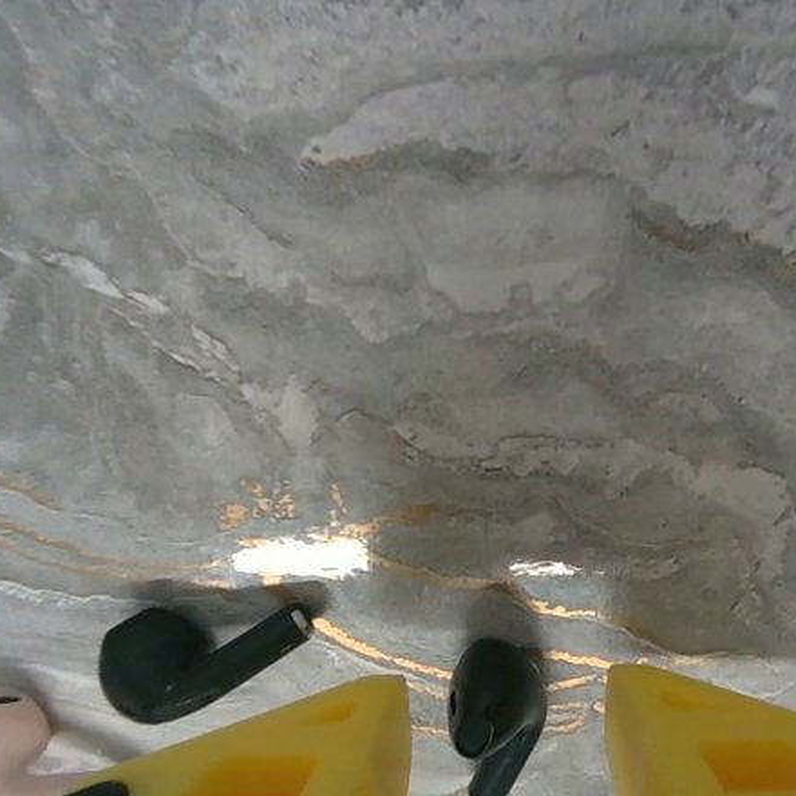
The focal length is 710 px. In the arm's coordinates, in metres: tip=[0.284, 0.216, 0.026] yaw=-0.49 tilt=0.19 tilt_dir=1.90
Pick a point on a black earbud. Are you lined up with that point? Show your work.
Black earbud: at (161, 670)
Spot straight below the gripper: (508, 701)
Error right in the image ~ -0.051 m
Error up in the image ~ -0.001 m
Image right, in the arm's axes = (cos(yaw), sin(yaw)) = (cos(-0.49), sin(-0.49)) = (0.882, -0.471)
Image up, in the arm's axes = (-sin(yaw), cos(yaw)) = (0.471, 0.882)
Move = error right * image right + error up * image up = -0.051 * (0.882, -0.471) + (-0.001) * (0.471, 0.882) = (-0.045, 0.023) m
New position = tip + move = (0.284, 0.216) + (-0.045, 0.023) = (0.239, 0.239) m
Length of the move = sqrt((-0.045)**2 + 0.023**2) = 0.051 m
Lined up (within 0.02 m)? 0.051 >= 0.02, so no
